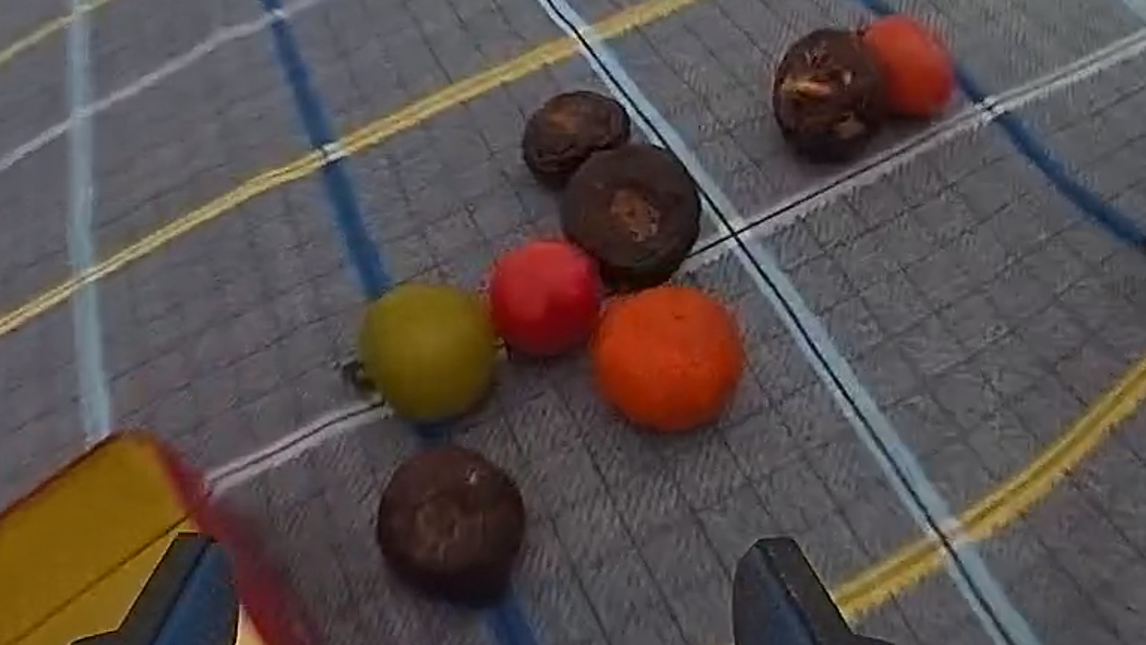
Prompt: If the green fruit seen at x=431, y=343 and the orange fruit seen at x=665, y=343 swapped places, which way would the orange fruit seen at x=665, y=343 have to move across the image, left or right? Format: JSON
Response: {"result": "left"}

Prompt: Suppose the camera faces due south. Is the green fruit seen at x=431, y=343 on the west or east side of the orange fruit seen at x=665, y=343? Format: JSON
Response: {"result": "east"}

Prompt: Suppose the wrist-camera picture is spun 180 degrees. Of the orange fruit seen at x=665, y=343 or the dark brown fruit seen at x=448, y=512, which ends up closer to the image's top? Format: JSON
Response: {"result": "the dark brown fruit"}

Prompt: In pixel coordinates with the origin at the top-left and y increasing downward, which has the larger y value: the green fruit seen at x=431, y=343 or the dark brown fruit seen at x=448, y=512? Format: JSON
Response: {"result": "the dark brown fruit"}

